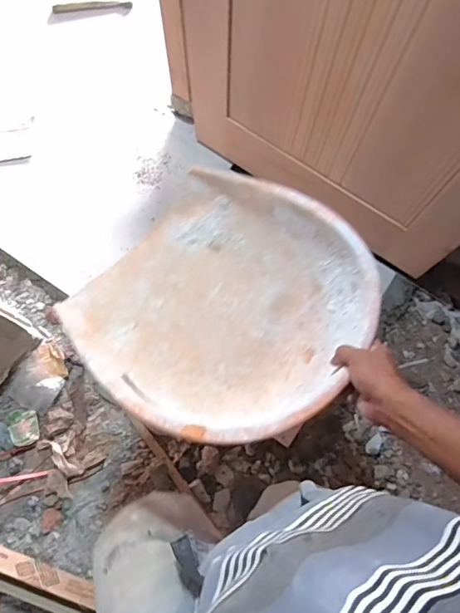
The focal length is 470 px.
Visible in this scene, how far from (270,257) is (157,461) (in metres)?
0.732

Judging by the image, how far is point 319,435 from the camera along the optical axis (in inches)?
51.00

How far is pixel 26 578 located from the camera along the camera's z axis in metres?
1.109

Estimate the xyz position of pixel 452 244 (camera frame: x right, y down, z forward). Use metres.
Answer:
(0.547, -0.152, 1.157)

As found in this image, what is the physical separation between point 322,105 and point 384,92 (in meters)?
0.142

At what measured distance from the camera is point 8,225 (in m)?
1.390

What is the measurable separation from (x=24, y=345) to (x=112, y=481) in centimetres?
43.4

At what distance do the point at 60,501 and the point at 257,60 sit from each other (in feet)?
3.859

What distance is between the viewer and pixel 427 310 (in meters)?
1.379

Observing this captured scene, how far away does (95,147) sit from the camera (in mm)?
1443

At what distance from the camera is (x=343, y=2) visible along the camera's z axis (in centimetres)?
77.4

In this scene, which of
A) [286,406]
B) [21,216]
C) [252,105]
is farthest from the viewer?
[21,216]

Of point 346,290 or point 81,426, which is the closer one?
point 346,290

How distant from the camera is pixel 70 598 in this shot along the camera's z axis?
1112 millimetres

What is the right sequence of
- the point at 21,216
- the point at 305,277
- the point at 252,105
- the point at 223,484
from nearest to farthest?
the point at 305,277 < the point at 252,105 < the point at 223,484 < the point at 21,216

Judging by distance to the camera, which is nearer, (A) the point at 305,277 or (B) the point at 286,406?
(B) the point at 286,406

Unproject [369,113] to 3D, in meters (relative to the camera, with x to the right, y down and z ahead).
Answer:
(0.288, -0.397, 0.971)

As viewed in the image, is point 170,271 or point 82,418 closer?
point 170,271

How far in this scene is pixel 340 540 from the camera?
378 mm

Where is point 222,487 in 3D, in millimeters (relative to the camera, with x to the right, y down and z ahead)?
(-19, 489, 1269)

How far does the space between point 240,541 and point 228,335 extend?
337 mm

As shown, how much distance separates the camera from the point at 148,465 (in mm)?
1272

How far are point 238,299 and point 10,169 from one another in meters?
0.986
